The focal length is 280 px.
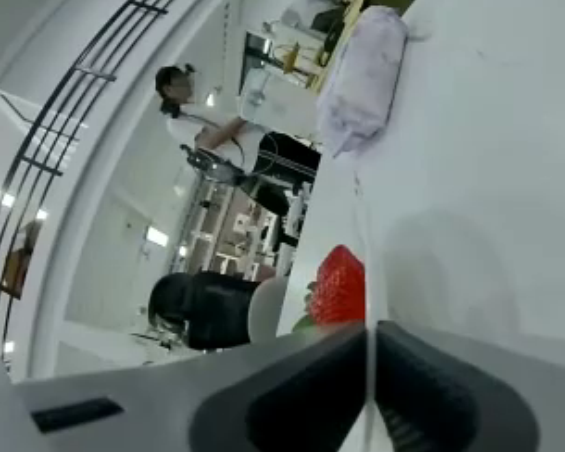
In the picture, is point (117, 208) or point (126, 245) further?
point (126, 245)

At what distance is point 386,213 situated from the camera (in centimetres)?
23.3

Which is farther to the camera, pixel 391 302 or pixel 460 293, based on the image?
pixel 391 302

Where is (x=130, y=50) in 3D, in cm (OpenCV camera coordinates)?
(-228.8, -231.8, 350.9)

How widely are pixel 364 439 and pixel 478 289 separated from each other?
14.5 centimetres

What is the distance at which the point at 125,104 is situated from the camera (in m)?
3.153

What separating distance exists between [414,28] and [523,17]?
211mm

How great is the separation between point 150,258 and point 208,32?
3757 mm

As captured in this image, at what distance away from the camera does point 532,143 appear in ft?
0.303

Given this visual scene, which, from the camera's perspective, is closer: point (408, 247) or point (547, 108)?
point (547, 108)

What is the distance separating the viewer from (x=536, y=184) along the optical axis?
0.290 ft

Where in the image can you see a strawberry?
[339,288]

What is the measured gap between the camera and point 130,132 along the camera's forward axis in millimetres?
3129

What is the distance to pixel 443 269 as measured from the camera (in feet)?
0.469

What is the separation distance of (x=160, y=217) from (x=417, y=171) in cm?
523.9

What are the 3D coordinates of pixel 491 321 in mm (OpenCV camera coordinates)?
(90, 47, 101)

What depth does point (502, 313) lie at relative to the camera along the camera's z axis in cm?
9.6

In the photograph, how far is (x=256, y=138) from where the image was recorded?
71.19 inches
